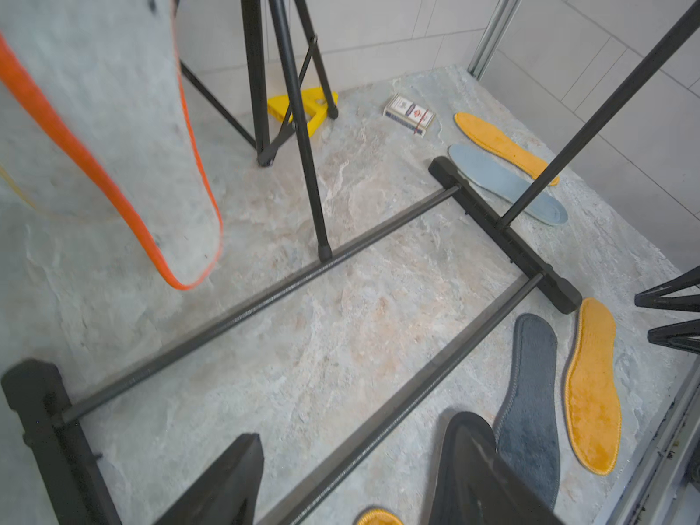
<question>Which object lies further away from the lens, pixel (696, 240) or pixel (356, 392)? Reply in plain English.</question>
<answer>My answer is pixel (696, 240).</answer>
